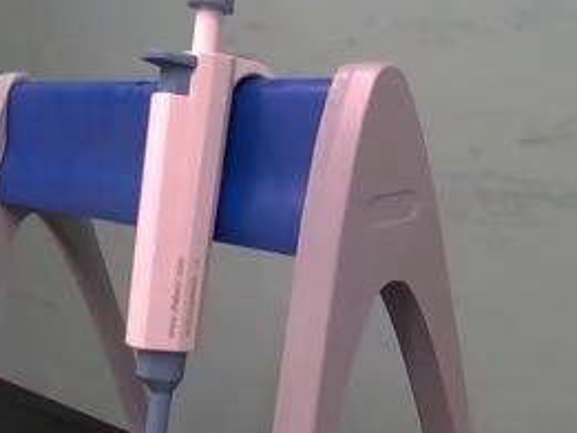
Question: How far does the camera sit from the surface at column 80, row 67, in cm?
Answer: 107.9 cm

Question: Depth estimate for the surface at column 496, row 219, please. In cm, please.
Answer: 71.8 cm

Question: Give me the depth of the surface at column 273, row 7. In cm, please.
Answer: 85.4 cm

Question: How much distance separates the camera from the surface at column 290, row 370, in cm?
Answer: 31.5 cm

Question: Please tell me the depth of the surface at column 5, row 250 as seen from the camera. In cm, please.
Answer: 51.2 cm

